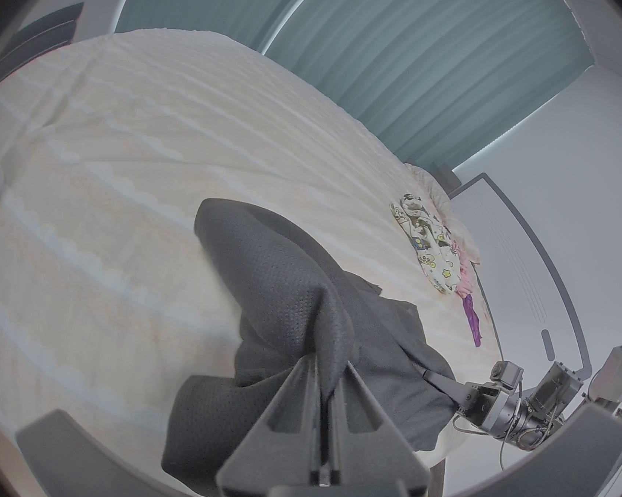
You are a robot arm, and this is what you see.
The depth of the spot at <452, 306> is 46 cm.
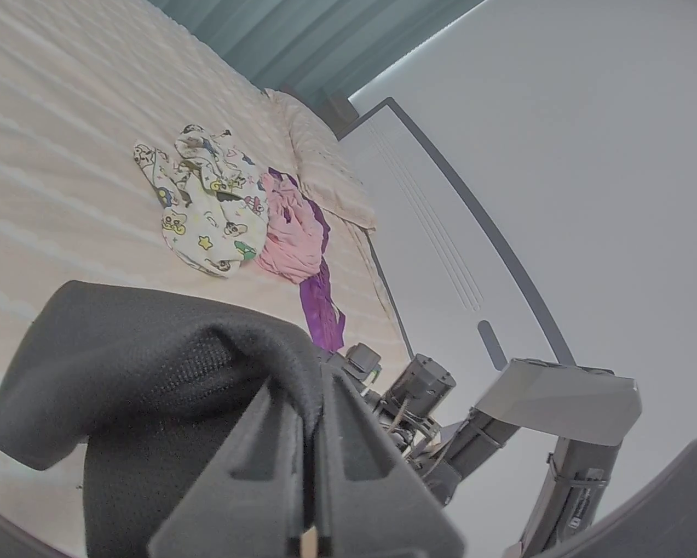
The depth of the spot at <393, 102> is 131 cm.
